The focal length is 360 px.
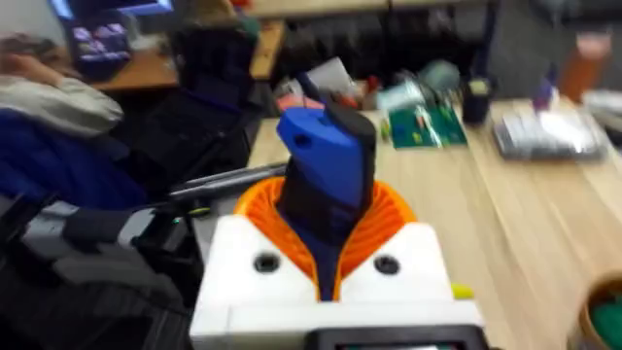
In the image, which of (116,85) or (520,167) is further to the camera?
(116,85)

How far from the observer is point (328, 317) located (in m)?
0.09

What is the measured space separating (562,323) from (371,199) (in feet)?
1.63

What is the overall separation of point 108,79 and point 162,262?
1.53 meters

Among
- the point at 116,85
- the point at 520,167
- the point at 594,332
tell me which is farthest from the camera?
the point at 116,85

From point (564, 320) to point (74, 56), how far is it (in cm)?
216.4

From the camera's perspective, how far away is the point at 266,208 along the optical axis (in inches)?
5.35

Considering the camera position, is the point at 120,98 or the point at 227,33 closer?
the point at 227,33

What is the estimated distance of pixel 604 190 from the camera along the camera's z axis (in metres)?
0.64

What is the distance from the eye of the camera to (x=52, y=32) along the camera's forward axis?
197.4cm

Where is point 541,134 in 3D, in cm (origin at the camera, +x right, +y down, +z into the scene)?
(47.2, -7.4, 74.0)

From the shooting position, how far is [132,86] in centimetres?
154.5

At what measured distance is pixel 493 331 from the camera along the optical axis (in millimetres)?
480

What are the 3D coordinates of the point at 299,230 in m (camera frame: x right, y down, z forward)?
(-0.006, 0.025, 0.147)

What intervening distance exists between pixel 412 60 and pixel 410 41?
10.7 centimetres

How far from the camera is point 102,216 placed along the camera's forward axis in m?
0.47

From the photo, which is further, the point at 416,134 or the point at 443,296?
the point at 416,134

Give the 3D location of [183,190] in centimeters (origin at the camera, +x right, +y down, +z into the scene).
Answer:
(-11.9, 1.8, 32.0)

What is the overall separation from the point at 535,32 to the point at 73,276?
134.72 inches

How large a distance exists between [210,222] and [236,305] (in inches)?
9.84

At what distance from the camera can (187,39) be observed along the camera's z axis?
1.12m

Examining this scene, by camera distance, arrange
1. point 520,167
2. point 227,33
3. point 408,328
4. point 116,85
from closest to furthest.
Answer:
1. point 408,328
2. point 520,167
3. point 227,33
4. point 116,85

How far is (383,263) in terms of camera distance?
117mm
